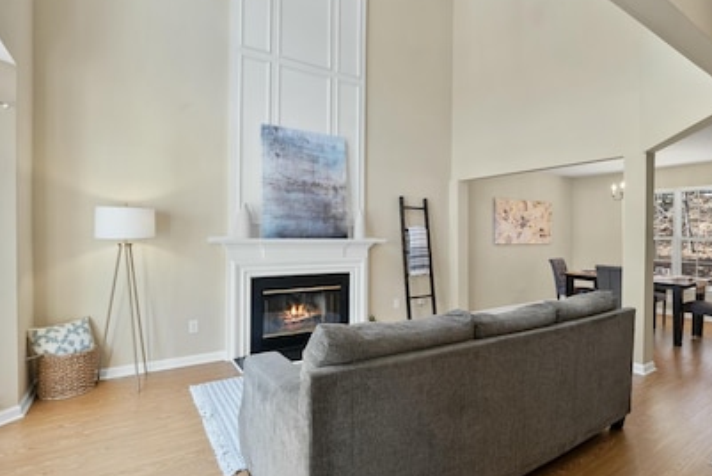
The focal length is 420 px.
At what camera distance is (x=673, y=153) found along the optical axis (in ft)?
16.5

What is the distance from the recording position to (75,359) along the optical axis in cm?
370

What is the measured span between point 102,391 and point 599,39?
5.47m

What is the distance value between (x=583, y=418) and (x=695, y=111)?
237 centimetres

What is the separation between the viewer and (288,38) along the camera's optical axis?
4.77m

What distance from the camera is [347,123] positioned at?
5087 mm

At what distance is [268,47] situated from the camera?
4673mm

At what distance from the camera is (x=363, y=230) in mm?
5050

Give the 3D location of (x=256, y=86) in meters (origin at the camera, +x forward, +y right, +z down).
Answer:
(4.62, -0.95, -1.58)

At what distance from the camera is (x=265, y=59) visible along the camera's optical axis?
15.3 feet

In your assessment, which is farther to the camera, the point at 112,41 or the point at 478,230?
the point at 478,230

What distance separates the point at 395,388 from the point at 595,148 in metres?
3.54

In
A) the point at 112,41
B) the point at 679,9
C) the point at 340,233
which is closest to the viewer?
the point at 679,9

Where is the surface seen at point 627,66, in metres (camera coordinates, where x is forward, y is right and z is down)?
(3.56, 2.59, -1.62)

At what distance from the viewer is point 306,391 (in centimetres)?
148

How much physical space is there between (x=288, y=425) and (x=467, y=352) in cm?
77

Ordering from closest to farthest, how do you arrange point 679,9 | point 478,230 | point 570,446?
point 679,9 → point 570,446 → point 478,230

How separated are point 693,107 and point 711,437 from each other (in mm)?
2309

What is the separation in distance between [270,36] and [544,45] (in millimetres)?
3006

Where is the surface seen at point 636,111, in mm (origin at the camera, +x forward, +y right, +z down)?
(3477, 2620, -1179)

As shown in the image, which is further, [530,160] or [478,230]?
[478,230]

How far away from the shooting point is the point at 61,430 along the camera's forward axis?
3080 mm

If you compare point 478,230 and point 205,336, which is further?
point 478,230
